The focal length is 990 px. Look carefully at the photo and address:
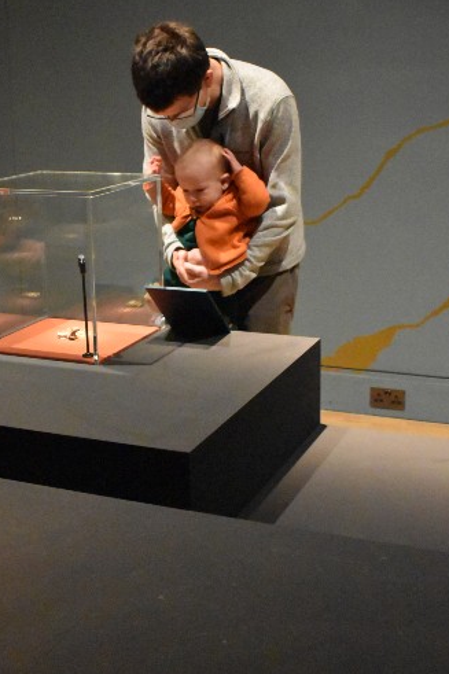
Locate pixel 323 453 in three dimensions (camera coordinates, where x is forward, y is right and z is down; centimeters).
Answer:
(188, 19, 22)

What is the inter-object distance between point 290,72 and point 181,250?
136cm

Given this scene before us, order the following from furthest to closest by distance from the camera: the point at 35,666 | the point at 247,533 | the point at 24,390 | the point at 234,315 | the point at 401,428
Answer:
the point at 401,428 → the point at 234,315 → the point at 24,390 → the point at 247,533 → the point at 35,666

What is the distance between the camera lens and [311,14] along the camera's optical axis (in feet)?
10.4

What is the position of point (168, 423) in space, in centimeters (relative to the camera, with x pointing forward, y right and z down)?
(154, -9, 13)

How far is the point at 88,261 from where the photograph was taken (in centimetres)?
181

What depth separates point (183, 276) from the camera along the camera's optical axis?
2.12 m

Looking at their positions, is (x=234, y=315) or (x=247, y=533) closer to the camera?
(x=247, y=533)

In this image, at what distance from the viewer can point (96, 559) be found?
124 centimetres

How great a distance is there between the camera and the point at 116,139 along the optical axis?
3545 mm

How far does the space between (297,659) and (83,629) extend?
0.76 feet

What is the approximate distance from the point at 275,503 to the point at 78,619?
60cm

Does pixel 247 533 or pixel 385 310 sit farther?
pixel 385 310

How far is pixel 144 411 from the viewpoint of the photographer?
1608 millimetres

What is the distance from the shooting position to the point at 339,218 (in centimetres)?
332

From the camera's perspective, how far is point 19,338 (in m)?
2.02

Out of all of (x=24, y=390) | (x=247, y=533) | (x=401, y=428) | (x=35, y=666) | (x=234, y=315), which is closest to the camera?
(x=35, y=666)

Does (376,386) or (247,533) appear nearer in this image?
(247,533)

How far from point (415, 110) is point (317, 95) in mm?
329

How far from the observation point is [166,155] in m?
2.16

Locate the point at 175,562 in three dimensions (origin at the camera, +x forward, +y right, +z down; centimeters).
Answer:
(123, -6, 28)

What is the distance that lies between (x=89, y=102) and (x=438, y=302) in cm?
144

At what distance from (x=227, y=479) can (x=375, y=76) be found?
77.8 inches
